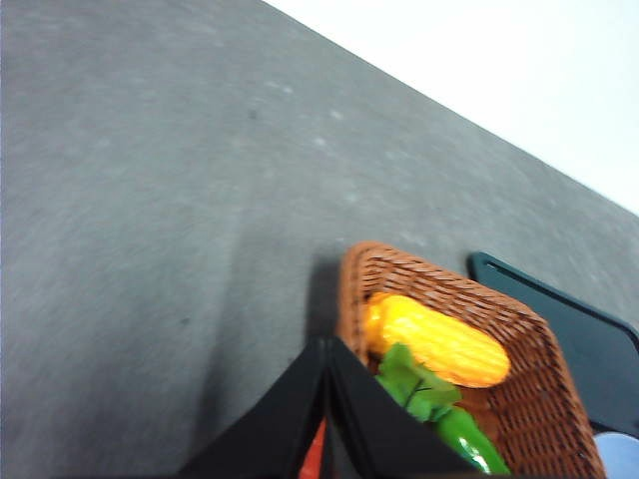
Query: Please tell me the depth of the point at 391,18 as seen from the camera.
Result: 66.7 cm
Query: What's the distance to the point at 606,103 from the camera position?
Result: 75.4 cm
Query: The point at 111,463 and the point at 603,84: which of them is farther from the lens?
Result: The point at 603,84
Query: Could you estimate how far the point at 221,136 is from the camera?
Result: 42.1 cm
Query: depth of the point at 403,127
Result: 63.3 cm
